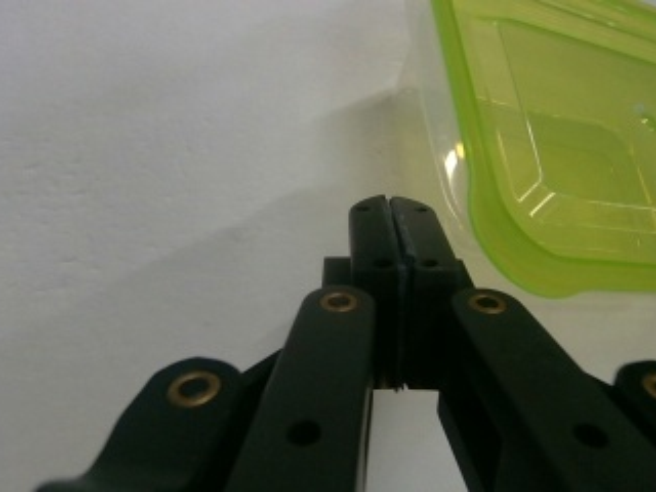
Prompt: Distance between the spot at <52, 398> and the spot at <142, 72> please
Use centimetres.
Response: I'd say 9 centimetres.

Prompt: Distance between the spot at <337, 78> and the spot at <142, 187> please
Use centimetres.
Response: I'd say 8 centimetres.

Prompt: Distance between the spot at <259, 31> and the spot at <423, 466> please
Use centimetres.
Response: I'd say 15 centimetres.

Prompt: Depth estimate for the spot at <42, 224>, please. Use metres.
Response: Close to 0.11 metres.

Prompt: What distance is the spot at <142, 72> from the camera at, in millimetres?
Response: I'd say 135 millimetres.

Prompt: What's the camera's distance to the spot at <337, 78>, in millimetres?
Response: It's about 161 millimetres away.

